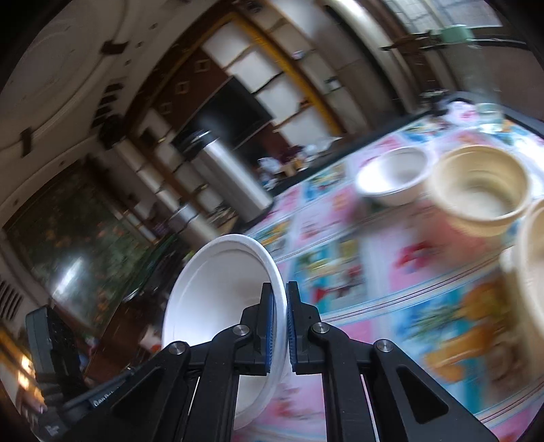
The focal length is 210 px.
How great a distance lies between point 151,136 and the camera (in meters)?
2.394

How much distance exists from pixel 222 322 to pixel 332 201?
1.028 ft

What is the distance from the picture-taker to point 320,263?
0.303 m

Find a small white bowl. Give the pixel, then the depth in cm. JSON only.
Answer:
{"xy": [391, 177], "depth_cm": 30.7}

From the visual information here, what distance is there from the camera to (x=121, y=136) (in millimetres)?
2276

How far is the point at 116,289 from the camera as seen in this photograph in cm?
230.2

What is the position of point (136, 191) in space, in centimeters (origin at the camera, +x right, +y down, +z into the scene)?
(-246.6, -74.4, 300.6)

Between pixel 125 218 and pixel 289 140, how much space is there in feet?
9.403

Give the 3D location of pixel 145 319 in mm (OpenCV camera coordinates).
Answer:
(-1550, 1003, 1949)

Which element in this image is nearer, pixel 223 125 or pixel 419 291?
pixel 419 291

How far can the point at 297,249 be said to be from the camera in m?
0.371

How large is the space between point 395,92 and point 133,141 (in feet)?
11.100

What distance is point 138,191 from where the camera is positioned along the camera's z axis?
3.017 meters

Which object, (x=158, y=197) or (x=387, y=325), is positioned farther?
(x=158, y=197)

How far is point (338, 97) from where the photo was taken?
5.835 feet

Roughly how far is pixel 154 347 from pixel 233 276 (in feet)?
7.577

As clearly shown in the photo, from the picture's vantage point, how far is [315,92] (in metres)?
1.809
